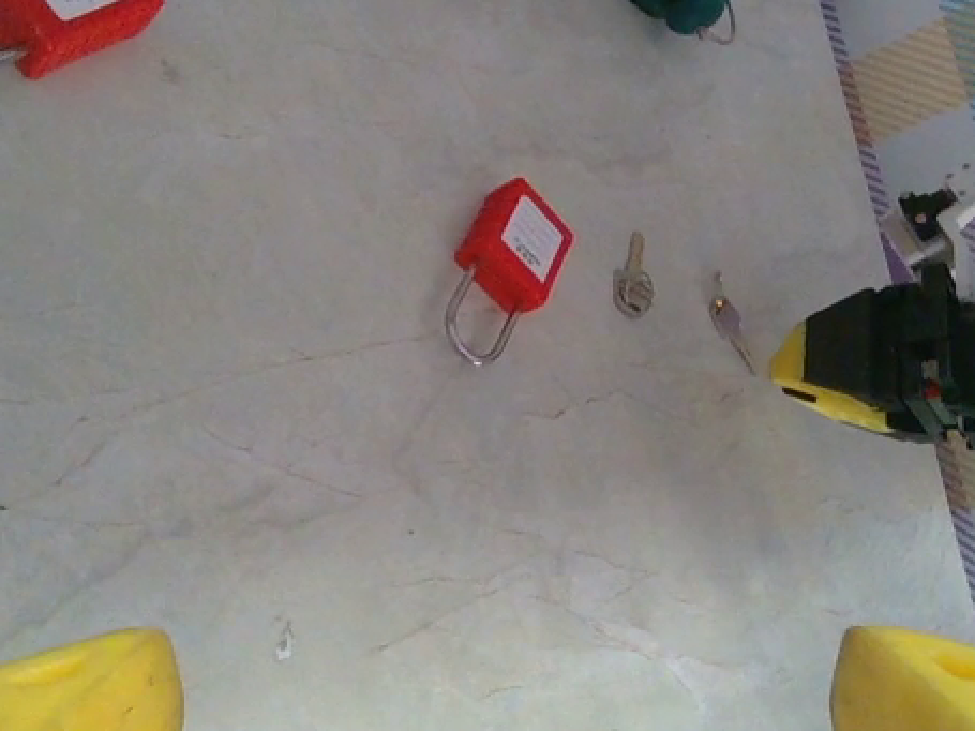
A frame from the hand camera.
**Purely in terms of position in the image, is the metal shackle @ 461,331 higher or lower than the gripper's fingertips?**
higher

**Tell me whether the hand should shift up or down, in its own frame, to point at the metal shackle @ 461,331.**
down

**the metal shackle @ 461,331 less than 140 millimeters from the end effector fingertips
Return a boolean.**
false

